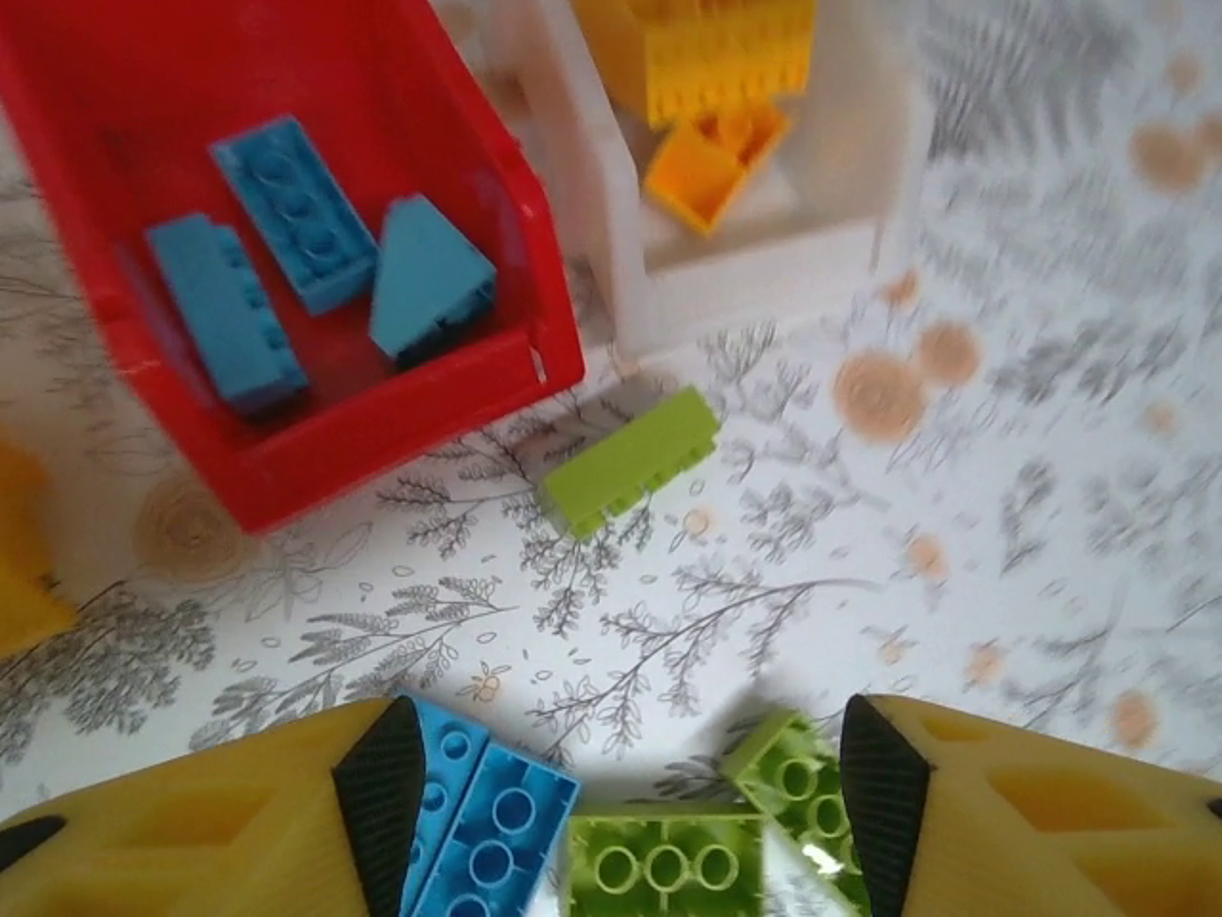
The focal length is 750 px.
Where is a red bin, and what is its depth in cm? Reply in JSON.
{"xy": [382, 430], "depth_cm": 23.3}
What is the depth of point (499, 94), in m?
0.309
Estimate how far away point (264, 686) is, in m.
0.242
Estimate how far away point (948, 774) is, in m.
0.068
